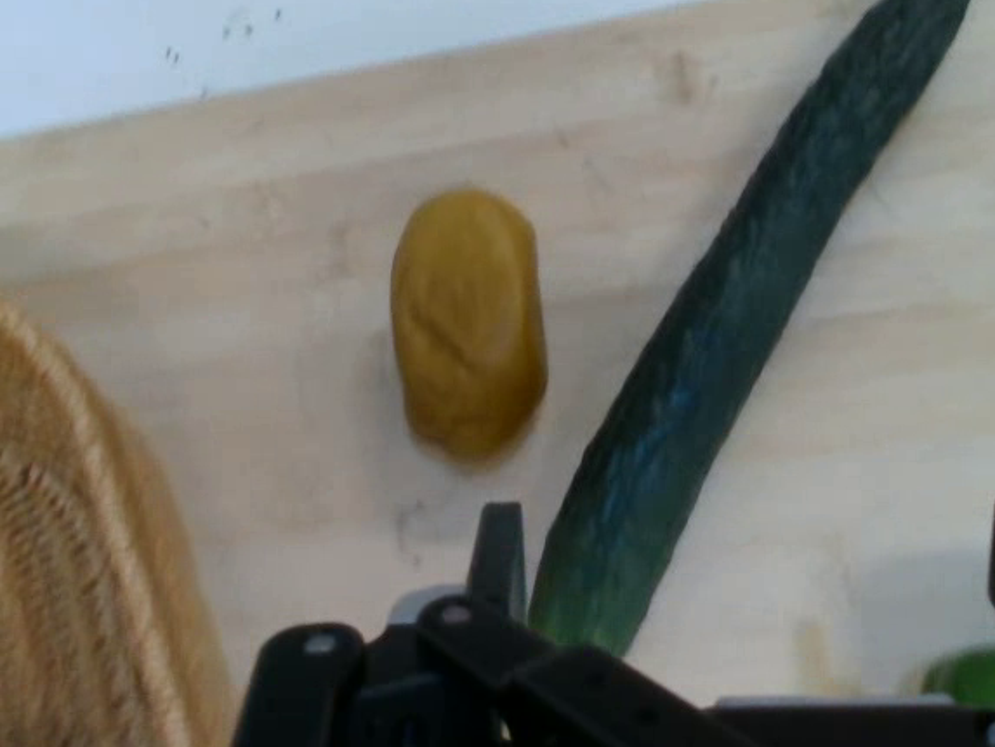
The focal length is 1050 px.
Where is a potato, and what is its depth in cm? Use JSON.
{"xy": [466, 325], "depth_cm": 33.6}
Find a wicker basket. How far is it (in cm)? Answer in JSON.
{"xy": [87, 579], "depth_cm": 38.2}
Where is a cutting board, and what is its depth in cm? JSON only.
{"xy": [973, 438], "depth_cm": 35.4}
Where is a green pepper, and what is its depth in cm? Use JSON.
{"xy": [973, 676], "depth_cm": 28.4}
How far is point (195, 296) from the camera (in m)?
0.42
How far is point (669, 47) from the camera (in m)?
0.43
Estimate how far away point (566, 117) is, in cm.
42.4
